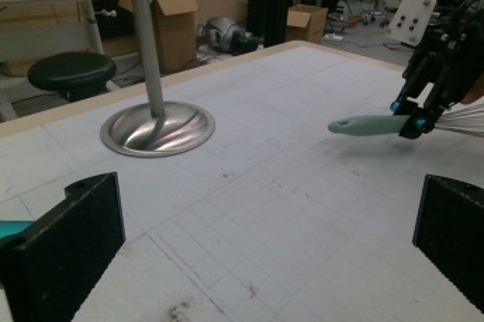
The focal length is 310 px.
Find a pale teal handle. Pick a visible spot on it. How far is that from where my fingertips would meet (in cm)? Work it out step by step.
Where the fingertips would meet: pixel (263, 188), depth ≈ 11.4 cm
Pale teal handle: pixel (359, 125), depth ≈ 36.3 cm
Ahead = object depth − fingertip depth = 36.3 − 11.4 = 24.9 cm
Right of the fingertips ≈ 13.5 cm
Down from the fingertips ≈ -5.8 cm
Straight-line distance = √(ahead² + right² + down²) = √(24.9² + 13.5² + (-5.8)²) = 28.9 cm
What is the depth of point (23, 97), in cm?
188.3
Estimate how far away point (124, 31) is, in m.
2.496
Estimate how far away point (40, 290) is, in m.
0.057
